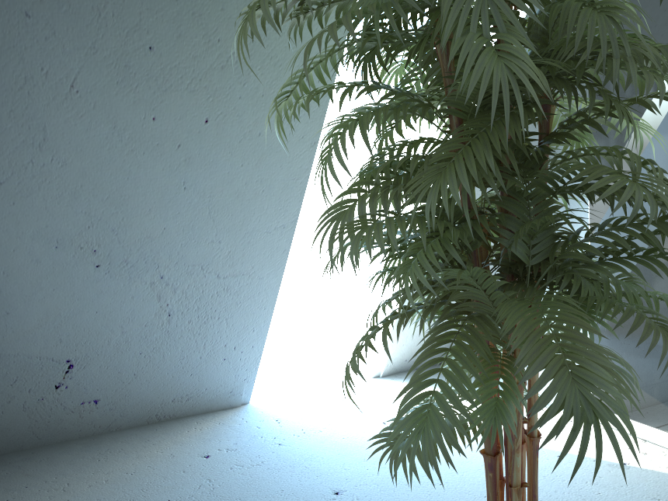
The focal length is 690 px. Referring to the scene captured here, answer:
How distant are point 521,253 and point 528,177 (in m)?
0.16

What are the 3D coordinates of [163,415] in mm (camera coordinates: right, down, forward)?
(-748, 725, 3023)

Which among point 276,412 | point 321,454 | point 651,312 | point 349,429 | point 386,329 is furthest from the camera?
point 276,412

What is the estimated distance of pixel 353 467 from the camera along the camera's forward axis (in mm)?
2484

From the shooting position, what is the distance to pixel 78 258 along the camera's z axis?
2249mm

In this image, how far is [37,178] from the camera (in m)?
1.99

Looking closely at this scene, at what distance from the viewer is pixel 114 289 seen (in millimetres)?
2405

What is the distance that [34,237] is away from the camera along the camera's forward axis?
2.12 meters

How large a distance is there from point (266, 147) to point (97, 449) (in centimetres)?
144

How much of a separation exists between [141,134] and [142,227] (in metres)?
0.36

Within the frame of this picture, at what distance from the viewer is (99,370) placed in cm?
265

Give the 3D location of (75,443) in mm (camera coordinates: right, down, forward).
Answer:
(-1064, 793, 2838)

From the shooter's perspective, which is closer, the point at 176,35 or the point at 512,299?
the point at 512,299

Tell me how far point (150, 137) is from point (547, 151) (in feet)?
3.97

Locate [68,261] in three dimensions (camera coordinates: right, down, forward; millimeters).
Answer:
(-868, 35, 2242)

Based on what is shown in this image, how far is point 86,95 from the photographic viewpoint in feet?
6.18

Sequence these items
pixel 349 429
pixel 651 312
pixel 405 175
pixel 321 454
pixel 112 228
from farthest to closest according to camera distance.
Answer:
pixel 349 429, pixel 321 454, pixel 112 228, pixel 405 175, pixel 651 312

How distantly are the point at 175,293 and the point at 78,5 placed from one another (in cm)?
113

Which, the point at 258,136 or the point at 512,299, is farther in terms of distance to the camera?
the point at 258,136

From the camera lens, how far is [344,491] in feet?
7.56

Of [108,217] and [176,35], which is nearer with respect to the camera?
[176,35]

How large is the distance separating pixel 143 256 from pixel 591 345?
168cm

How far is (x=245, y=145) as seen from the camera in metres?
2.22
